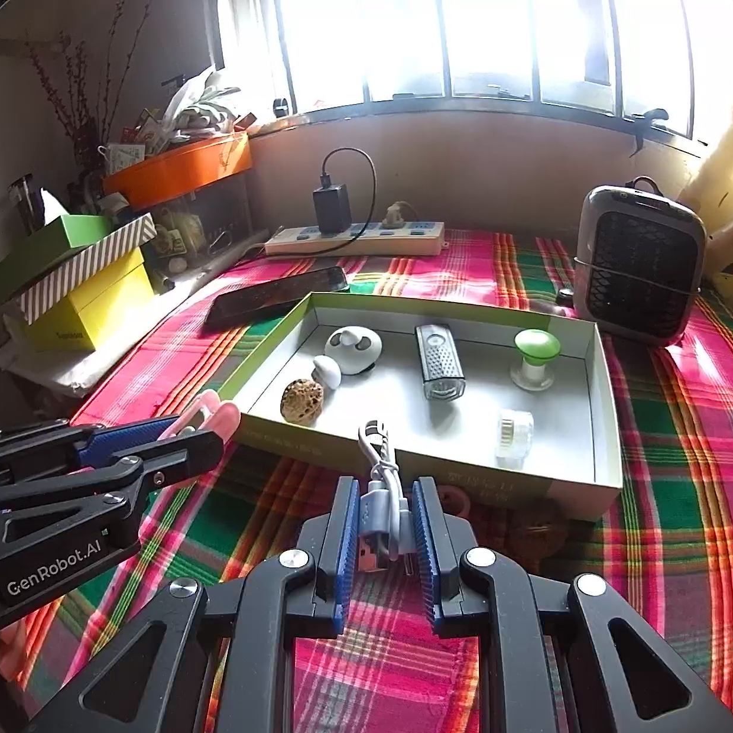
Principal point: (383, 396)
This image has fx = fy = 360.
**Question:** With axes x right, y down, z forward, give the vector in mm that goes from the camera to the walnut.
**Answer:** [-49, 3, 220]

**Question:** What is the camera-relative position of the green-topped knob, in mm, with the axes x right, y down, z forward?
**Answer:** [103, -30, 224]

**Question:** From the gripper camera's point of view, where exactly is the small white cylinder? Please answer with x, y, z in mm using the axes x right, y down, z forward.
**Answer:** [71, 19, 186]

